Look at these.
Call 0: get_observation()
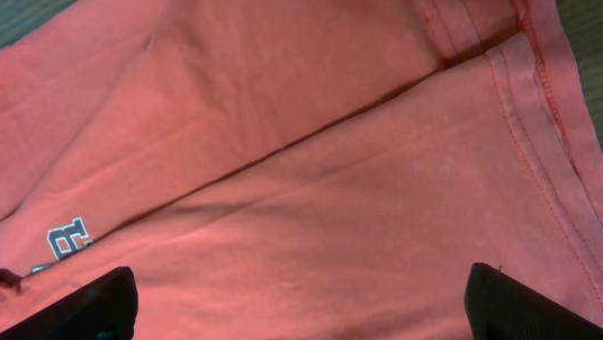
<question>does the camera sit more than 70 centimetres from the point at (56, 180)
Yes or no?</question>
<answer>no</answer>
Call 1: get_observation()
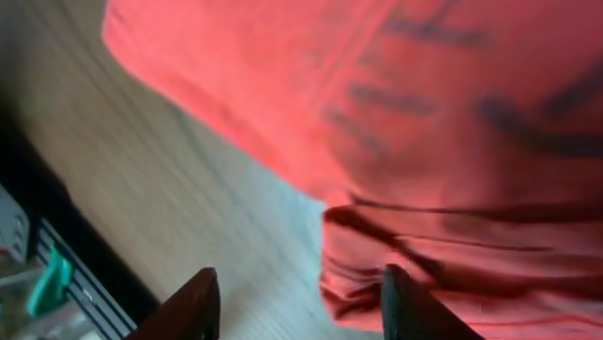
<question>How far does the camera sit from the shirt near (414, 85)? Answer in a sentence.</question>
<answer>The photo places the shirt near (414, 85) at a depth of 12.7 centimetres.</answer>
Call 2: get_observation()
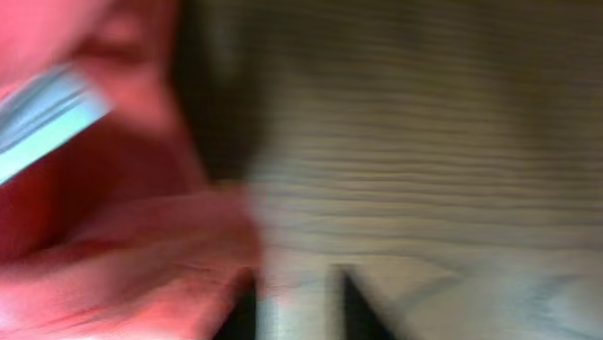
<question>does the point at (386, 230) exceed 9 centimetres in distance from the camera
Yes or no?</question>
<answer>yes</answer>
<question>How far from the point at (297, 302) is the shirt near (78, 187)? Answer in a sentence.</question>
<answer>The distance from the shirt near (78, 187) to the point at (297, 302) is 11.1 centimetres.</answer>
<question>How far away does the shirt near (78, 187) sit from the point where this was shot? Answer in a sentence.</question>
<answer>Looking through the camera, the shirt near (78, 187) is about 14.2 centimetres away.</answer>
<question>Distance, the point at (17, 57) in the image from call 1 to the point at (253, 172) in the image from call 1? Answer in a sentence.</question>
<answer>The vector from the point at (17, 57) in the image from call 1 to the point at (253, 172) in the image from call 1 has a length of 20.5 centimetres.</answer>
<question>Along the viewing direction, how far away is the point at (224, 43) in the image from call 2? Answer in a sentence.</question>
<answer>Measured from the camera, the point at (224, 43) in the image from call 2 is 14.3 centimetres away.</answer>
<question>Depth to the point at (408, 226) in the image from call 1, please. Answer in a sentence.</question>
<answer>Measured from the camera, the point at (408, 226) in the image from call 1 is 14.6 centimetres away.</answer>
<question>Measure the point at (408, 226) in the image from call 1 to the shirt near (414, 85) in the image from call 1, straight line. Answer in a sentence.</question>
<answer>From the point at (408, 226) in the image from call 1 to the shirt near (414, 85) in the image from call 1 it is 5.6 centimetres.</answer>
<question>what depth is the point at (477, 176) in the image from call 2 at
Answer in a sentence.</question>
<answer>The depth of the point at (477, 176) in the image from call 2 is 18.3 centimetres.</answer>
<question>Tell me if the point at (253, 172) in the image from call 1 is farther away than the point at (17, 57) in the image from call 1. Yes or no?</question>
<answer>no</answer>
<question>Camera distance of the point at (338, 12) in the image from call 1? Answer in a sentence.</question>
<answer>The distance between the lens and the point at (338, 12) in the image from call 1 is 13.1 centimetres.</answer>
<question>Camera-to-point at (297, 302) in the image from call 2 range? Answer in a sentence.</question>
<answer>The camera sees the point at (297, 302) in the image from call 2 at a depth of 18.1 centimetres.</answer>
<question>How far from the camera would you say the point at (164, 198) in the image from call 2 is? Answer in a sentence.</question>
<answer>The range from the camera to the point at (164, 198) in the image from call 2 is 15.1 centimetres.</answer>
